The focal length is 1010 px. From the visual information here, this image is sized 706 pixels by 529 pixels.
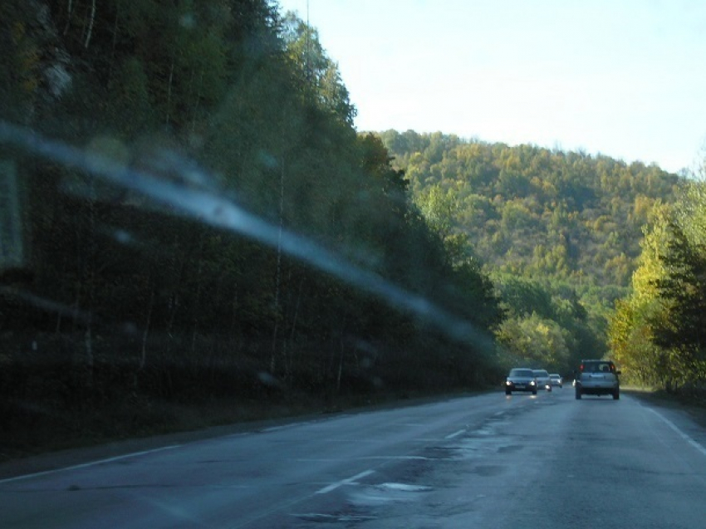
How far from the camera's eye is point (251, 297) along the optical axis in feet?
118

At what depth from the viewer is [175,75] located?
30.8 meters

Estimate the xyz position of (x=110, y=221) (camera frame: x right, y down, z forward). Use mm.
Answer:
(-5577, -991, 23078)

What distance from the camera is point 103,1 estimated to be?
32.2 meters

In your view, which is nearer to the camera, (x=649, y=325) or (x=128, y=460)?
(x=128, y=460)

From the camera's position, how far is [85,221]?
22.5 meters

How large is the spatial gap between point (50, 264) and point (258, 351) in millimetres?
17303

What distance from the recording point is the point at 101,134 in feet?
73.6

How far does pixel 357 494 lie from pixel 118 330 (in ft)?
56.8

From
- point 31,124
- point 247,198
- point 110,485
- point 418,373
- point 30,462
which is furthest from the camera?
point 418,373

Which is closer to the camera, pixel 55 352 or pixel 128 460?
pixel 128 460

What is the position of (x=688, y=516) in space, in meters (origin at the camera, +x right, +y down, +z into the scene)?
(3.53, 2.65, 10.57)

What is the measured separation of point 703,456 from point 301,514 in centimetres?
963

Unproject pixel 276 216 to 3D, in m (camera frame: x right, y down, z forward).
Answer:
(-2.90, -1.82, 38.00)

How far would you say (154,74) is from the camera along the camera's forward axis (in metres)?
30.8

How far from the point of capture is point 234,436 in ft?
72.6

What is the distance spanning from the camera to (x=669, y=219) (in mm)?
54219

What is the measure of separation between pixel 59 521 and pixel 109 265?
14232 mm

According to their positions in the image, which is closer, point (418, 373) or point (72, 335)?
point (72, 335)

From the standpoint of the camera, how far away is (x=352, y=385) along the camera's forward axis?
54.1 metres

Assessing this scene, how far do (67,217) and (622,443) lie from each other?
12696 millimetres

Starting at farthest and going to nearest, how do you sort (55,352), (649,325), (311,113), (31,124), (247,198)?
1. (649,325)
2. (311,113)
3. (247,198)
4. (55,352)
5. (31,124)

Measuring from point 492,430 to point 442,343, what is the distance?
181ft
